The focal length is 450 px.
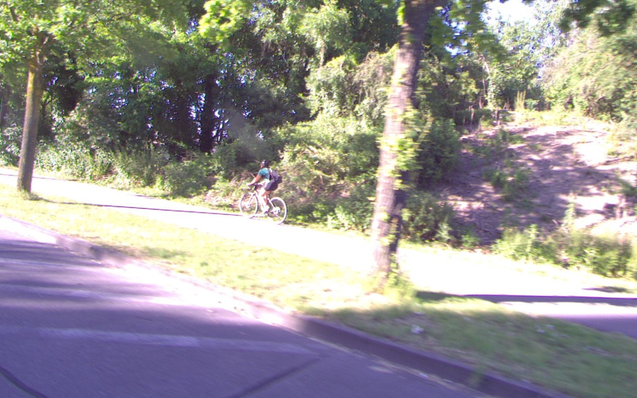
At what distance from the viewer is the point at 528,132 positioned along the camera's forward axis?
56.6 ft

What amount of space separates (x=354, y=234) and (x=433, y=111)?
7.78m

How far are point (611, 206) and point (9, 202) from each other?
50.9 feet

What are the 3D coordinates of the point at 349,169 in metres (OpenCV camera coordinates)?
(1.05, -0.94, 15.08)

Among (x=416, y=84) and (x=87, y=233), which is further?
(x=87, y=233)

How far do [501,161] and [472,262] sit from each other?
7.11 metres

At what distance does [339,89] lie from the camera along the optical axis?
17.9 metres

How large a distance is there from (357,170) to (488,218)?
13.6ft

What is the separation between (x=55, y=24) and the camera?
8920 millimetres

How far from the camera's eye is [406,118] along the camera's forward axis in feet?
18.9

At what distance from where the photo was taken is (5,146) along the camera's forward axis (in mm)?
22515

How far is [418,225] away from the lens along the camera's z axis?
37.9ft

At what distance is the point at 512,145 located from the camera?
53.4 ft

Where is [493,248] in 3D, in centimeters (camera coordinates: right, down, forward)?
(440, 119, 1116)

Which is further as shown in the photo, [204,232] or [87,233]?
[204,232]

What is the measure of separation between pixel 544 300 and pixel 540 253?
4200 millimetres

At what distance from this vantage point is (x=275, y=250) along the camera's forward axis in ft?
28.5

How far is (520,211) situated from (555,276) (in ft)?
14.8

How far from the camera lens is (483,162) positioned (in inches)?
612

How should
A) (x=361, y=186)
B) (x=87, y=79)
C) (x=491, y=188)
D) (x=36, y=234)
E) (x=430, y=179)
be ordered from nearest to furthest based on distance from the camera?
(x=36, y=234)
(x=361, y=186)
(x=491, y=188)
(x=430, y=179)
(x=87, y=79)

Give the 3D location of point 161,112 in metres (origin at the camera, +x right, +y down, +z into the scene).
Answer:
(-7.28, -3.88, 21.44)

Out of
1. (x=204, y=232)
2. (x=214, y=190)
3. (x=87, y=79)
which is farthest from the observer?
(x=87, y=79)

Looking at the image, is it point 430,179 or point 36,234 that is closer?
point 36,234
